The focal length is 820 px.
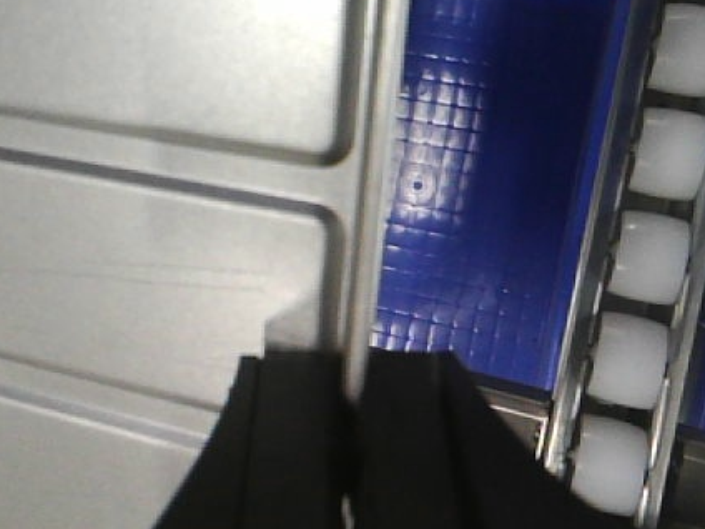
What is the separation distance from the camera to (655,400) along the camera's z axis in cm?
28.9

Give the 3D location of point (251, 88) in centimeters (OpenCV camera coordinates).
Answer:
(-1.6, -2.8, 12.8)

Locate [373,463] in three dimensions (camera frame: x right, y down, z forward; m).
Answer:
(0.002, 0.022, 0.093)

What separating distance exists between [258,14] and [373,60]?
2.0 centimetres

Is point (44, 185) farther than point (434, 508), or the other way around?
point (44, 185)

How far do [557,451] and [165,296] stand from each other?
189 mm

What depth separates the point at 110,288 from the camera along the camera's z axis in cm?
14.5

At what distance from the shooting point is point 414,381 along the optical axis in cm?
10.8

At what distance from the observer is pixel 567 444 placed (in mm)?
292

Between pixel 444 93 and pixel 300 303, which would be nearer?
pixel 300 303

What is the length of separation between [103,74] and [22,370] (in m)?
0.058

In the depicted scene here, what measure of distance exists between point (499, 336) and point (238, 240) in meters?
0.530

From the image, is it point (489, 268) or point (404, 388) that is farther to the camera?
point (489, 268)

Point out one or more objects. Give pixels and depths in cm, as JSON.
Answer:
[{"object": "tray", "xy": [90, 97], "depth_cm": 13.6}]

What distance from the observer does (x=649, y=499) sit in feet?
0.932

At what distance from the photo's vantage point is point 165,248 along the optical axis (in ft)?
0.458

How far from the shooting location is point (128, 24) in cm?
13.1

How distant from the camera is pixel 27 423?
156 mm
